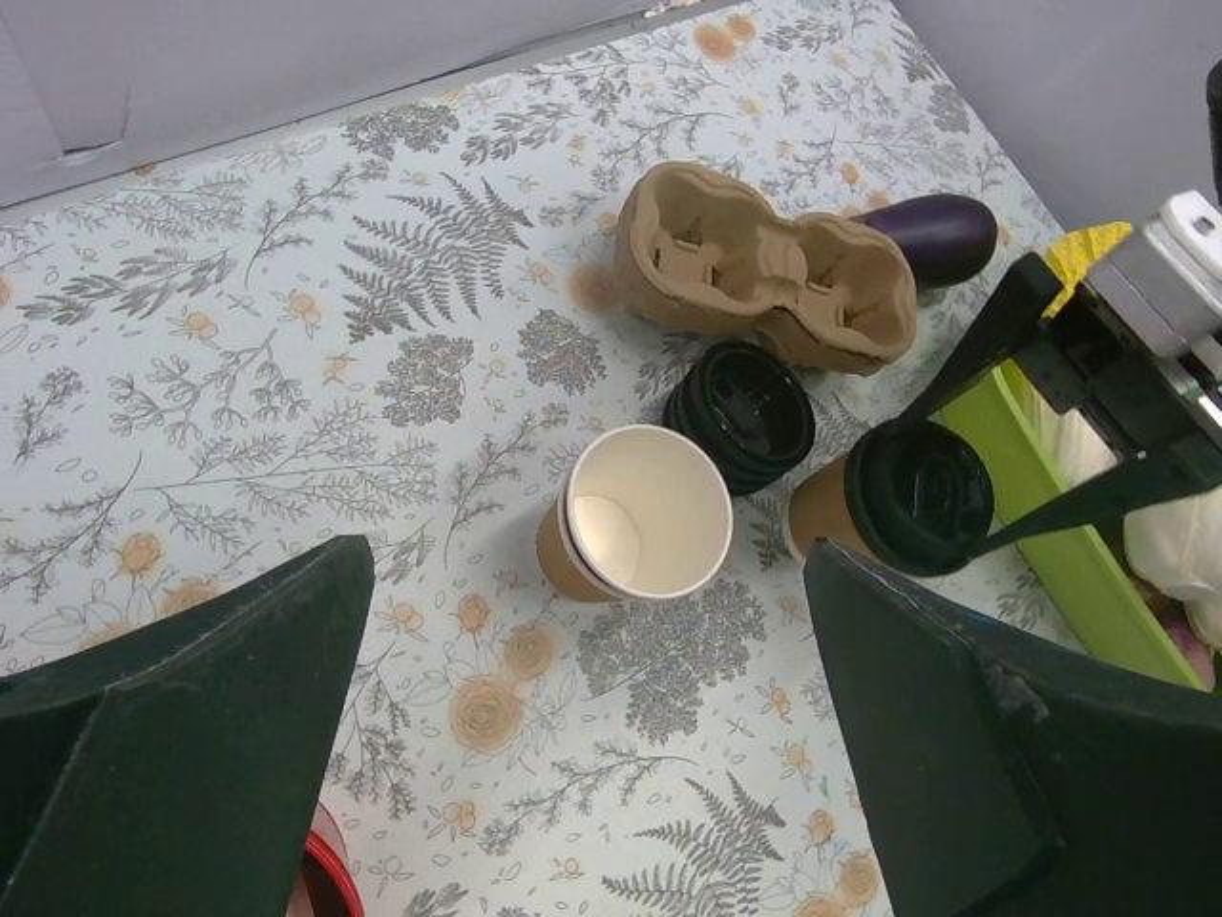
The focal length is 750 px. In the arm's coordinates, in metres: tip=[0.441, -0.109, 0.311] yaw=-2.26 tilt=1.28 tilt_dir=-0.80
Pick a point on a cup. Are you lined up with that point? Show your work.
Cup: pixel (905, 501)
Going straight down, the gripper lands at: (409, 686)
Error right in the picture ≈ 0.222 m
Error up in the picture ≈ 0.088 m
Picture right, in the arm's axes = (cos(yaw), sin(yaw)) = (cos(-2.26), sin(-2.26)) = (-0.636, -0.772)
Picture up, in the arm's axes = (-sin(yaw), cos(yaw)) = (0.772, -0.636)
Move = error right · picture right + error up · picture up = 0.222 · (-0.636, -0.772) + 0.088 · (0.772, -0.636) = (-0.073, -0.227) m
Goal = tip + move = (0.441, -0.109) + (-0.073, -0.227) = (0.368, -0.336) m
Distance to move = √((-0.073)² + (-0.227)²) = 0.238 m
Lined up (within 0.02 m)? 0.238 ≥ 0.02, so no
